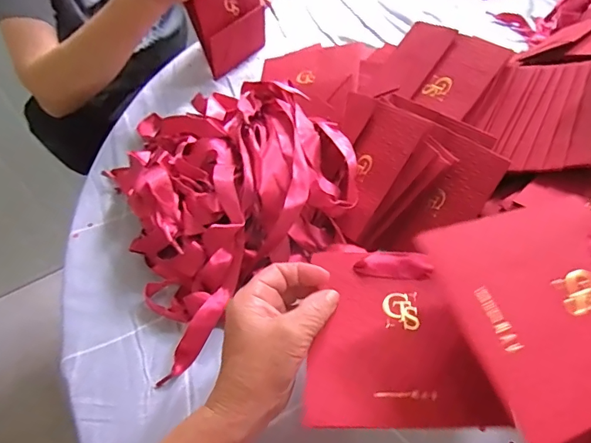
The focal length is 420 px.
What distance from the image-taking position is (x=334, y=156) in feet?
1.60

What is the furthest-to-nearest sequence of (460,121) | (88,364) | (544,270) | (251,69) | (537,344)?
(251,69)
(460,121)
(88,364)
(544,270)
(537,344)

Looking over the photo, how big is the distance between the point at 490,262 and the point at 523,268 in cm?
2.2

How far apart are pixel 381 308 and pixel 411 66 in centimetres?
34.3

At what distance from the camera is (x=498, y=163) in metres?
0.42

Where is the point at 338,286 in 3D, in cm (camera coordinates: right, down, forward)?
(3.5, 5.1, 32.3)

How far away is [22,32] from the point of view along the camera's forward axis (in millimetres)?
743

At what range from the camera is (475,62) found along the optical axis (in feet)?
1.58

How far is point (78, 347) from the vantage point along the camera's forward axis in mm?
424

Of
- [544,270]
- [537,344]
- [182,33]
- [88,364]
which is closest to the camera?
[537,344]

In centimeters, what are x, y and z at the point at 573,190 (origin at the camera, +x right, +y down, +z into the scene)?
(27.9, -3.1, 39.8)

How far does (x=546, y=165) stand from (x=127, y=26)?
22.75 inches

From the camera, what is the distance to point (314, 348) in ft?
0.95

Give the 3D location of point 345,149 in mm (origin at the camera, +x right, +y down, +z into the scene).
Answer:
(57, -76, 469)

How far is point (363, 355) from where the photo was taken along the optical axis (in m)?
0.29

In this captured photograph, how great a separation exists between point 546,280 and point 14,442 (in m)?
1.60

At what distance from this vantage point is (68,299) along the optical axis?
1.481ft

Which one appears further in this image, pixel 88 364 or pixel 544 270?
pixel 88 364

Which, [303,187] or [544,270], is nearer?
[544,270]

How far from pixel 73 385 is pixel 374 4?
0.91 metres

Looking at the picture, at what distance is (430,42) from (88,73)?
47.9 cm

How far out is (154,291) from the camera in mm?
451
